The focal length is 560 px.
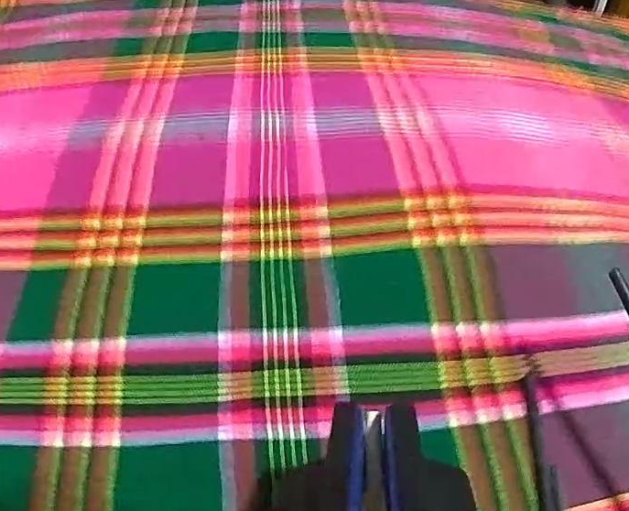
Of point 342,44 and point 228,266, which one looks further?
point 342,44

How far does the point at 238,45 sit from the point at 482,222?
0.201m

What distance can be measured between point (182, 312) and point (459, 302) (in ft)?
0.340

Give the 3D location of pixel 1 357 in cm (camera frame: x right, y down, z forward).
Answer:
(-11.6, 3.6, 18.2)

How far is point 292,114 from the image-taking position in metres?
0.283

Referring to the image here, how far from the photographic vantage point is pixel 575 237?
0.778 ft

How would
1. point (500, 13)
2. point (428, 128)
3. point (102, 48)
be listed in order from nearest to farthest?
1. point (428, 128)
2. point (102, 48)
3. point (500, 13)

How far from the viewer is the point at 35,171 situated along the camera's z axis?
24.7 centimetres

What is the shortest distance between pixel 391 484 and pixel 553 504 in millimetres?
103

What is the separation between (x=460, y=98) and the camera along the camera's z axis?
1.002 ft

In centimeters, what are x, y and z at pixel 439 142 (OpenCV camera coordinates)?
(6.2, -5.7, 27.2)

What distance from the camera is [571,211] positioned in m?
0.248

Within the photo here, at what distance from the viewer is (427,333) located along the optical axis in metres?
0.201

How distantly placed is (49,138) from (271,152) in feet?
0.386

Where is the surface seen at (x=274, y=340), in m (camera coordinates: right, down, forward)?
(-0.014, 0.029, 0.195)

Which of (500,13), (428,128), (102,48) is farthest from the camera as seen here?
(500,13)

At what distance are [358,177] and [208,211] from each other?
0.068 meters

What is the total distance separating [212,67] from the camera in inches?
12.54

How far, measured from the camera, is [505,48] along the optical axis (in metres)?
0.369

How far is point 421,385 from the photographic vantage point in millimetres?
188

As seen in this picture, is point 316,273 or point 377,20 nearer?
point 316,273

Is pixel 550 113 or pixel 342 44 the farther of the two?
pixel 342 44

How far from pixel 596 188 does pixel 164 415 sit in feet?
0.754
